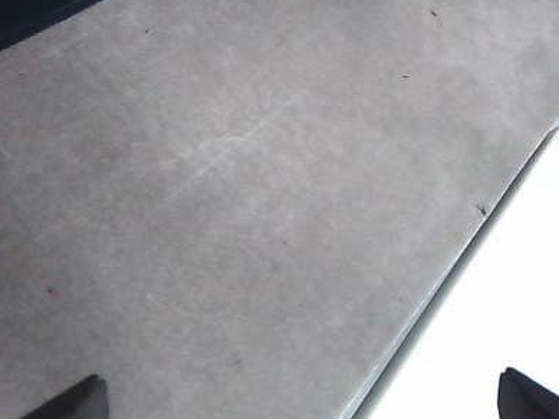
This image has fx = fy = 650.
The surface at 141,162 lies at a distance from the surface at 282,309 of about 10.7 centimetres.
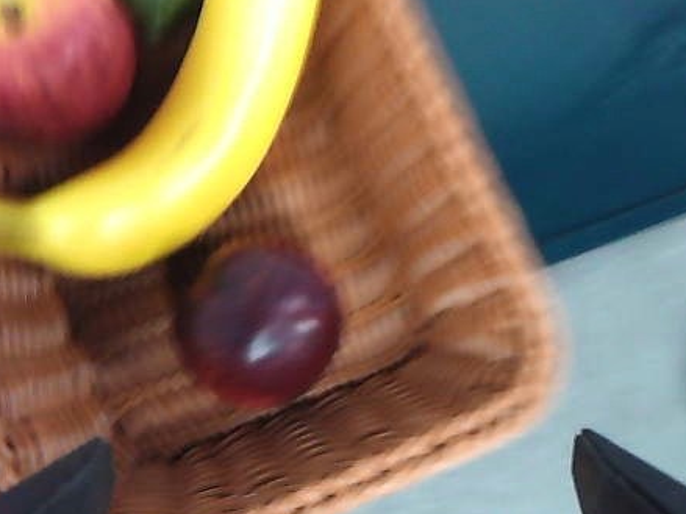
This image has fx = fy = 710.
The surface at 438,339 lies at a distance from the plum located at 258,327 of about 8.9 centimetres.
